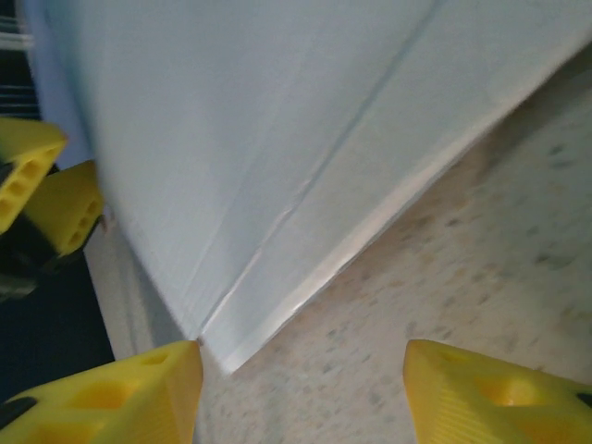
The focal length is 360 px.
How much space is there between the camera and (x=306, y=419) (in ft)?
0.521

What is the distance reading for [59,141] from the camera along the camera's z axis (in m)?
0.197

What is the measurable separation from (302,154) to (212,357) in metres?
0.166

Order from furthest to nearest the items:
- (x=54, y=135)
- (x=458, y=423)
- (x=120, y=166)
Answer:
1. (x=120, y=166)
2. (x=54, y=135)
3. (x=458, y=423)

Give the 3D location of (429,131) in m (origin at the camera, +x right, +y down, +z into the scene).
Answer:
(0.032, -0.023, 0.087)

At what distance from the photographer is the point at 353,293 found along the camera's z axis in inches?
4.71

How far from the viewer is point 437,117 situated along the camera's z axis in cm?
8.5

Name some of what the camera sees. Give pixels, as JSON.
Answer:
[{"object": "box", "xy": [278, 139]}]

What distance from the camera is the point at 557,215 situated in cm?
7.1

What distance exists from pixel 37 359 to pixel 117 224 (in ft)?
1.209

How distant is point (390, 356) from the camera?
0.113 meters

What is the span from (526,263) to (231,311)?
0.135 metres

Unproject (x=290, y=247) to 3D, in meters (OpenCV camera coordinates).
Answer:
(-0.002, 0.008, 0.136)

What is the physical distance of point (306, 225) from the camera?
0.127 m

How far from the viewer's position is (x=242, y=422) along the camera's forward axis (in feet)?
0.707

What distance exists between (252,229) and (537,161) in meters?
0.103

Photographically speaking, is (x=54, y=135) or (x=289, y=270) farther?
(x=54, y=135)
